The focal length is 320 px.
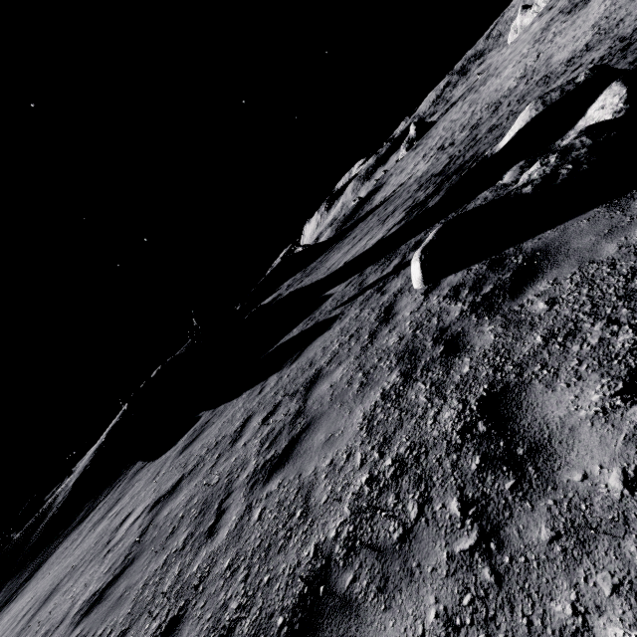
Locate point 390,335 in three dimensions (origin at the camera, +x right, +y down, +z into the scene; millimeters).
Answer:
(1254, 303, 5535)

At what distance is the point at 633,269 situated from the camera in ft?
9.64

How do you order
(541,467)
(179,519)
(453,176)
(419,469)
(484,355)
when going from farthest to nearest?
(453,176) → (179,519) → (484,355) → (419,469) → (541,467)

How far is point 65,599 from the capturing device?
257 inches

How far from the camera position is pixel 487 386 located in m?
3.02

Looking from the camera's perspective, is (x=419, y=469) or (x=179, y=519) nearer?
(x=419, y=469)

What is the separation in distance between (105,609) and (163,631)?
233cm

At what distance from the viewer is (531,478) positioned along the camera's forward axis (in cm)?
209

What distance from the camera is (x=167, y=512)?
6.29 m

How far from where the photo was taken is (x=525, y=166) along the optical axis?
830 centimetres

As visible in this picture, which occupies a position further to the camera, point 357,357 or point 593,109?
point 593,109

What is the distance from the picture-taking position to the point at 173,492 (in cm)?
698

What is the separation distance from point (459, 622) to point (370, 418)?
2.22 meters

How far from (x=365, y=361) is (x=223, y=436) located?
440 cm

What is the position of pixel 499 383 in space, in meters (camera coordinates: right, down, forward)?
(1.67, 0.60, 2.95)

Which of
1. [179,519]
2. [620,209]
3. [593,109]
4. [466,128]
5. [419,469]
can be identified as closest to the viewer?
[419,469]

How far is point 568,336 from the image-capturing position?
2.83m

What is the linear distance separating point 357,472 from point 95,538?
951 centimetres

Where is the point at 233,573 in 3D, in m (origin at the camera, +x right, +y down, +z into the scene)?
(-0.92, 2.75, 3.44)

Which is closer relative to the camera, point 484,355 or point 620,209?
point 484,355

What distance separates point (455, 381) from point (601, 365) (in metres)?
1.25

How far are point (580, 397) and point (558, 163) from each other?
5.28 m

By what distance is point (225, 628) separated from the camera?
9.53 ft
